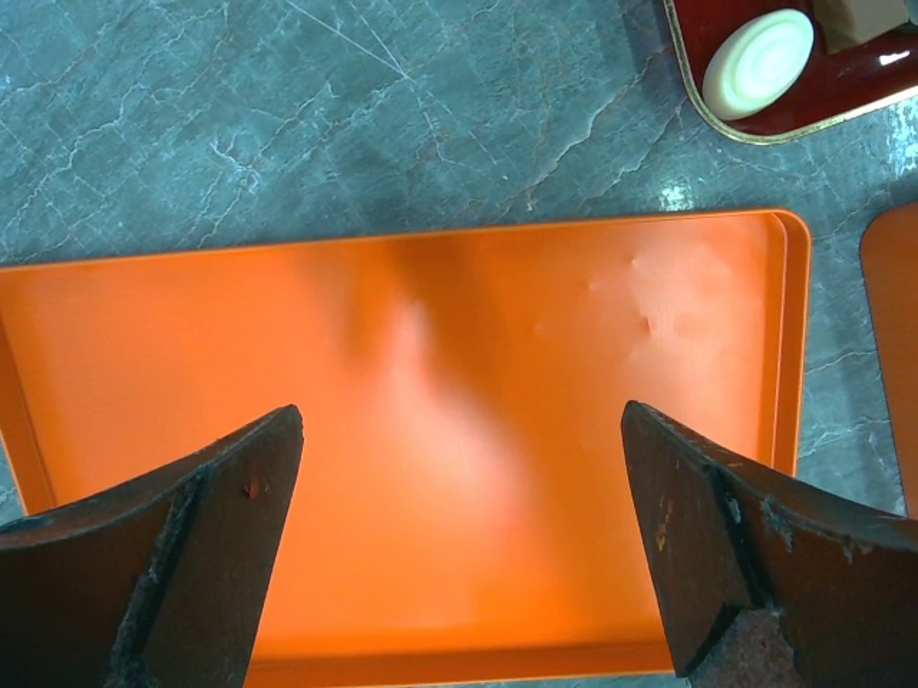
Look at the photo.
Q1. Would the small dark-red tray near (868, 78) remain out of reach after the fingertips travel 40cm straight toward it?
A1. no

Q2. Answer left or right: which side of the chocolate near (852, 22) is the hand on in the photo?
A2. left

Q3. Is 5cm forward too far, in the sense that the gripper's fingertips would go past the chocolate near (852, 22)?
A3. no

